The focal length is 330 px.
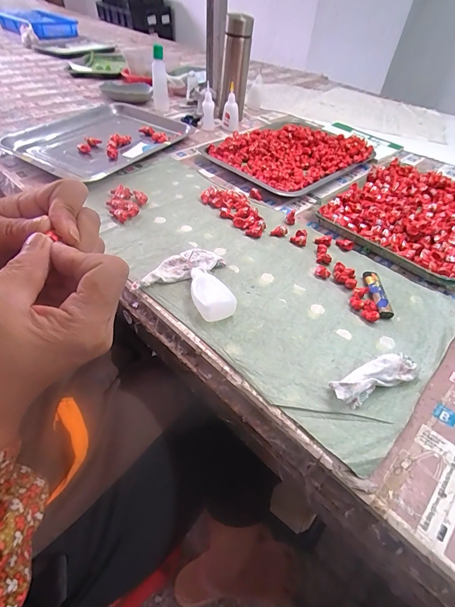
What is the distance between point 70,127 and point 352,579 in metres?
1.260

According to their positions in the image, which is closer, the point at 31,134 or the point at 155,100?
the point at 31,134

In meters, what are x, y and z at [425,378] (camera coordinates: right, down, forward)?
(0.208, 0.079, 0.351)

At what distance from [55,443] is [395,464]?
308 mm

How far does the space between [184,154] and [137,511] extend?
0.657 m

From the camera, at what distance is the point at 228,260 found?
18.75 inches

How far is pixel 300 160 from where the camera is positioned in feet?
2.368

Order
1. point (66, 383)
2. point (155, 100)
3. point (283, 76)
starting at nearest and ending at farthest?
point (66, 383), point (155, 100), point (283, 76)

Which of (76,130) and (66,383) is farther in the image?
(76,130)

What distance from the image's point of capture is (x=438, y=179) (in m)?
0.630

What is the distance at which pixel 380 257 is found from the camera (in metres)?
0.504

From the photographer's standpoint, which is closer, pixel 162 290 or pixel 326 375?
pixel 326 375

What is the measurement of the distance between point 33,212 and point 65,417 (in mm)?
194

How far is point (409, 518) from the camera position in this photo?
0.262 m

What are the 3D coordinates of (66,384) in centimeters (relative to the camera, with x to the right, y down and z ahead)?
(-16.6, 8.3, 34.2)

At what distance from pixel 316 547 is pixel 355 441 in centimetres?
77.8

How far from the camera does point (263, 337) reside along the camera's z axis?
383 mm

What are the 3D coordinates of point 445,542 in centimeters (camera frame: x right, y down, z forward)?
(16.6, 18.1, 25.4)

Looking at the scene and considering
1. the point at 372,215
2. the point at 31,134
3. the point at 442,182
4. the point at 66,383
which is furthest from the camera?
the point at 31,134

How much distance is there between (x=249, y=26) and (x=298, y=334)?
744 mm

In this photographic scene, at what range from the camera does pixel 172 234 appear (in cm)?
51.6

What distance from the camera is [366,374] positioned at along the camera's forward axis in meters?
0.326

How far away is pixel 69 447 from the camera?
1.023 feet
